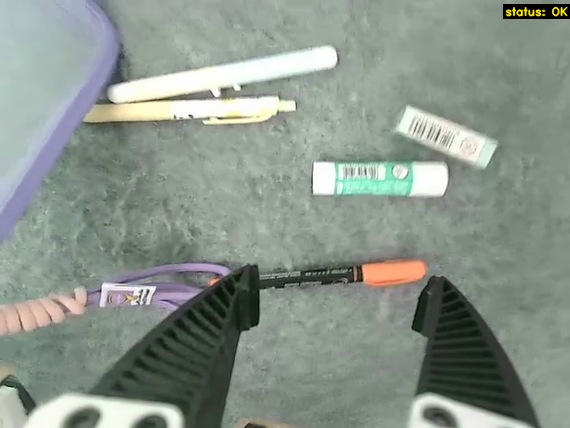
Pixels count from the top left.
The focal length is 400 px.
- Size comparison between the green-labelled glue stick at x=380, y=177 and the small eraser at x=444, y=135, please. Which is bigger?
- The green-labelled glue stick.
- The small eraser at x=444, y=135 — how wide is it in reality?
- About 1.9 centimeters.
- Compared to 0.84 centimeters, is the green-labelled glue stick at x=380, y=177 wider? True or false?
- True.
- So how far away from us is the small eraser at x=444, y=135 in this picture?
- About 24.4 centimeters.
